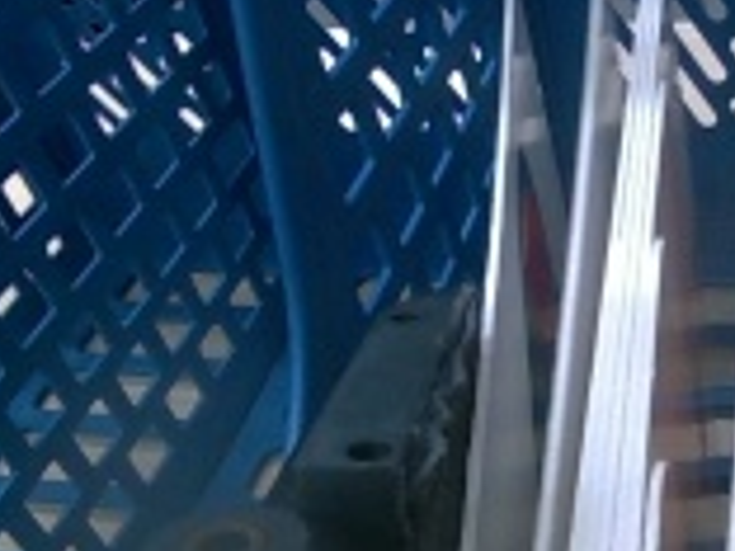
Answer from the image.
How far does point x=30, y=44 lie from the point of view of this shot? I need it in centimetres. 23.3 centimetres
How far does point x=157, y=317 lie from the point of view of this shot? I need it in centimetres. 28.9 centimetres
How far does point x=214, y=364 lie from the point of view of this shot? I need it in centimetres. 30.5 centimetres
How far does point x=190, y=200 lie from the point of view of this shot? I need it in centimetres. 28.5 centimetres
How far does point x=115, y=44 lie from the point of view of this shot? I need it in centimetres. 25.4 centimetres
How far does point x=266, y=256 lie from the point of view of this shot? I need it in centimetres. 31.6 centimetres
